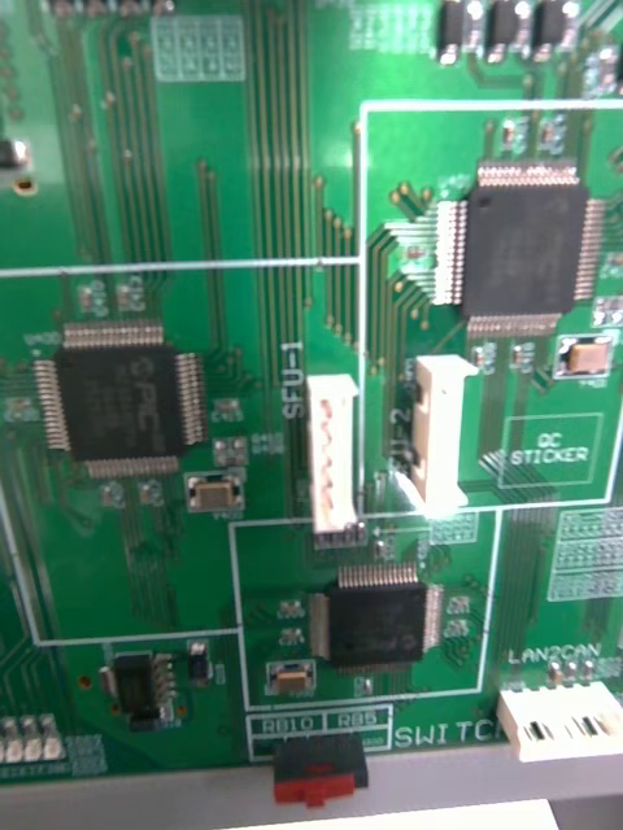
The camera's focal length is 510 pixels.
<question>How far does the white edge connector at (330, 402) extend at its longest? Tell me briefly.</question>
<answer>Roughly 13 mm.</answer>
<question>Give the 3D distance separating the green circuit board at (223, 214) and the white edge connector at (330, 402). Tell me briefly.</question>
<answer>~17 mm</answer>
<question>Camera distance of the green circuit board at (223, 214)? Tell me briefly.</question>
<answer>I'd estimate 40 mm.</answer>
